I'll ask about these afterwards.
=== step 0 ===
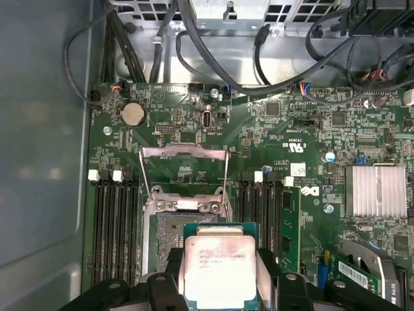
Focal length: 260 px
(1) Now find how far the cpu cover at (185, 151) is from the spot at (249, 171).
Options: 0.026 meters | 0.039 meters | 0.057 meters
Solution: 0.057 meters
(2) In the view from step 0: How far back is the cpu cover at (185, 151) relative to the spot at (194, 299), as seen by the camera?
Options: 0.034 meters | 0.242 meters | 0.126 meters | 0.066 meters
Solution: 0.066 meters
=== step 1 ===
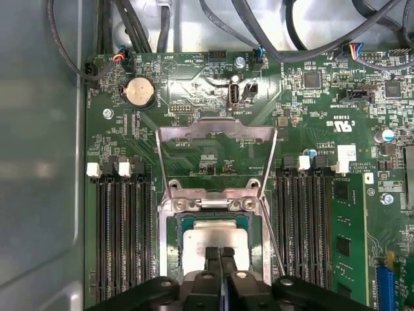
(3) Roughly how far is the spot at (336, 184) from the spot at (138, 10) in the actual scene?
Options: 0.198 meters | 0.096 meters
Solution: 0.198 meters
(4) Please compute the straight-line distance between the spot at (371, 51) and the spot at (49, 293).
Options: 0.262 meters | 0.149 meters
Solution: 0.262 meters
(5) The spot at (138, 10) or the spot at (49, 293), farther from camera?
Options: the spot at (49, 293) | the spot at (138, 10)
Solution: the spot at (138, 10)
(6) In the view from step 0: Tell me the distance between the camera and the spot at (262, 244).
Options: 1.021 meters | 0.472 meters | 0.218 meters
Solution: 0.218 meters
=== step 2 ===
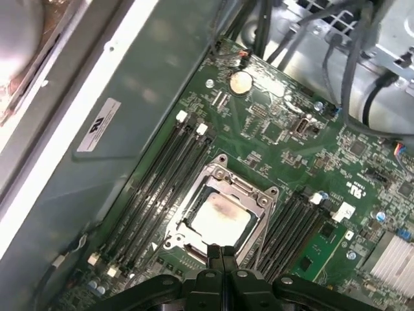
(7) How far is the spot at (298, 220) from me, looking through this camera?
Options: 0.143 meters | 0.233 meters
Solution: 0.233 meters
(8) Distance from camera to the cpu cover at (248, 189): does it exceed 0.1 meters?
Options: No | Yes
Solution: Yes
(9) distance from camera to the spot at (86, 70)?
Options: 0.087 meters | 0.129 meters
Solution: 0.087 meters
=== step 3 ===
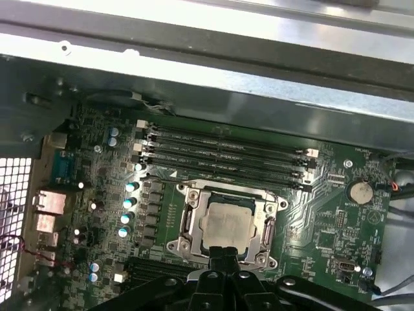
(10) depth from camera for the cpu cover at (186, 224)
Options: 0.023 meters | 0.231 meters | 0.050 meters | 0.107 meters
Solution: 0.231 meters
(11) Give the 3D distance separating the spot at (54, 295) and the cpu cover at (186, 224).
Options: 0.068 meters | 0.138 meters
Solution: 0.138 meters
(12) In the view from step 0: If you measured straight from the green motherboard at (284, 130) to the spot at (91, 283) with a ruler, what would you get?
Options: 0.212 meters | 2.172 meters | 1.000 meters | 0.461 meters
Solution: 0.212 meters
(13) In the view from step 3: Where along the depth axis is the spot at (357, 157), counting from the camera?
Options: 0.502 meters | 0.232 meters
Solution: 0.232 meters
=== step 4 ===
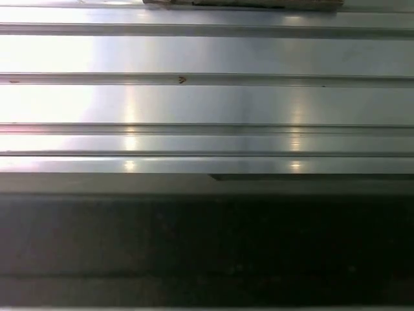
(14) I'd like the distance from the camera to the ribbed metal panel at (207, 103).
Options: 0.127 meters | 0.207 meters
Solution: 0.207 meters
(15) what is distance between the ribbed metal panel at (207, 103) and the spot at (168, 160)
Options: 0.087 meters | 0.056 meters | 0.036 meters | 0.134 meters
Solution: 0.056 meters
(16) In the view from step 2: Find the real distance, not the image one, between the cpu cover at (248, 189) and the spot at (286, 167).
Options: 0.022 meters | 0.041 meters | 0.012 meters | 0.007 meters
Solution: 0.041 meters
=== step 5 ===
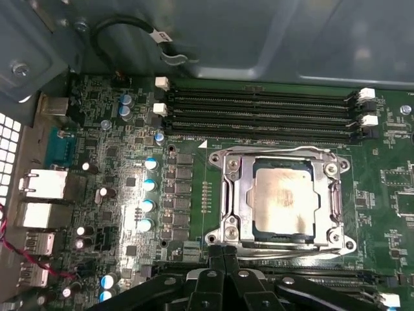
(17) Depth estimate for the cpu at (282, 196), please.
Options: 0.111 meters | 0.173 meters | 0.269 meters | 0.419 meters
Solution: 0.173 meters
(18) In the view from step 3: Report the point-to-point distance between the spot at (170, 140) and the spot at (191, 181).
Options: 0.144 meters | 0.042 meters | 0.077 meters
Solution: 0.042 meters
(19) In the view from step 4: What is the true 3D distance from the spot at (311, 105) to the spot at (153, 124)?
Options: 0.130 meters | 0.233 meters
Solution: 0.130 meters
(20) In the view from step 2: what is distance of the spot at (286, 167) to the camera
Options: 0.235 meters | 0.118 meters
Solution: 0.235 meters
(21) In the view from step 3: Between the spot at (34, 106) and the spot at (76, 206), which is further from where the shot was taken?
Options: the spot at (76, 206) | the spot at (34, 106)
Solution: the spot at (76, 206)
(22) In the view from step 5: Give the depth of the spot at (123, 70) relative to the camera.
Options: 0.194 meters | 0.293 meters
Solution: 0.194 meters
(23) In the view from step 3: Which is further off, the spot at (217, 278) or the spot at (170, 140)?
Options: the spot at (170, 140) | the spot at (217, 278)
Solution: the spot at (170, 140)
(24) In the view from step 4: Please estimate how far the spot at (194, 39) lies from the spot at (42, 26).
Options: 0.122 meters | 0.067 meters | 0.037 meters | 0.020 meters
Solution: 0.122 meters
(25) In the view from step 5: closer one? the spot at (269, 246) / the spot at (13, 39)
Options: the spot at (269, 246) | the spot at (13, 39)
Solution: the spot at (13, 39)
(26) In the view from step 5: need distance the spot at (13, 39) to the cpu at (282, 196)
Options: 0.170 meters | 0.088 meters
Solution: 0.170 meters
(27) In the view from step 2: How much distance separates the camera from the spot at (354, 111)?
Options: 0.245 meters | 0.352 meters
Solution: 0.245 meters
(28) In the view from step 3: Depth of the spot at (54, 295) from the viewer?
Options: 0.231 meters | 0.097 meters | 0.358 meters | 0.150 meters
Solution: 0.231 meters
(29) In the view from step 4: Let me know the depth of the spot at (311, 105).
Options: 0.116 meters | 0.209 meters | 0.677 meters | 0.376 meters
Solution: 0.209 meters
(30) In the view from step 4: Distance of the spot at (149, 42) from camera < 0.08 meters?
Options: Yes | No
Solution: No
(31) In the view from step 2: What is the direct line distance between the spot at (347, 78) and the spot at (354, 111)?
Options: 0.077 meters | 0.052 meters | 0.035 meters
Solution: 0.077 meters
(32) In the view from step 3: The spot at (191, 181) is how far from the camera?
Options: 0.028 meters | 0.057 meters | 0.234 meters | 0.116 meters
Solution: 0.234 meters
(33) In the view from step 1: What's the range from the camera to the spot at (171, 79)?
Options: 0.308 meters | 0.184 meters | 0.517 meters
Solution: 0.184 meters
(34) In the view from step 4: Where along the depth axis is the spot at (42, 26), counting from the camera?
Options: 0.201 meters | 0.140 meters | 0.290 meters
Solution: 0.201 meters
